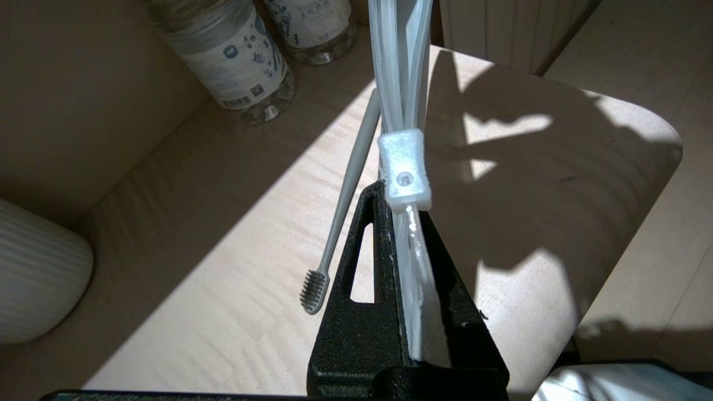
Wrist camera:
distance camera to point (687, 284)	81 centimetres.
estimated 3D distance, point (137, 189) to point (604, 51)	150 centimetres.
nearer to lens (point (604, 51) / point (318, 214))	Point (318, 214).
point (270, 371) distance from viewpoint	21 centimetres.
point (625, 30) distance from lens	126 centimetres.
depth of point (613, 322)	83 centimetres.
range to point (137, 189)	33 centimetres.
